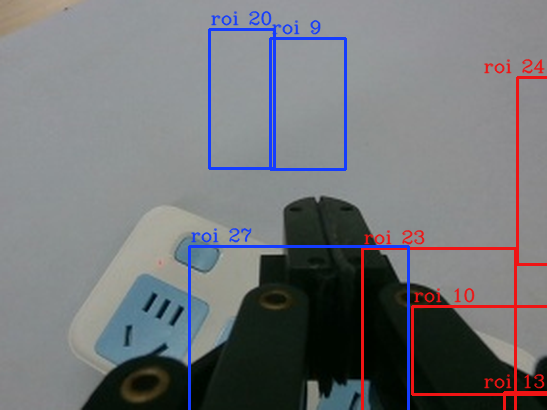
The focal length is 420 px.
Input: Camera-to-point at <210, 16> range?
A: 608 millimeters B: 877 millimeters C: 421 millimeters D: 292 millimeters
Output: D
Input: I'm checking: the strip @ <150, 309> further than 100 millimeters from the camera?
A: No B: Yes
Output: B
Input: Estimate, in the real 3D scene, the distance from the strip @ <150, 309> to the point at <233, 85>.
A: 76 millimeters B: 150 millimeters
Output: B
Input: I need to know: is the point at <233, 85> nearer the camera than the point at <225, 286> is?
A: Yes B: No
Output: B
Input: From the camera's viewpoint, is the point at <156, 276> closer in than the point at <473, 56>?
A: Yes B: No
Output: A
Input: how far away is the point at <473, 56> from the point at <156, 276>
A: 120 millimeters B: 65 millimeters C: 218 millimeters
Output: C
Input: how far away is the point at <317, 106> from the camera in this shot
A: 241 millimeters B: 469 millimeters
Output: A
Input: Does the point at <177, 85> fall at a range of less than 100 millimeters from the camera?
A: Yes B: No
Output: B
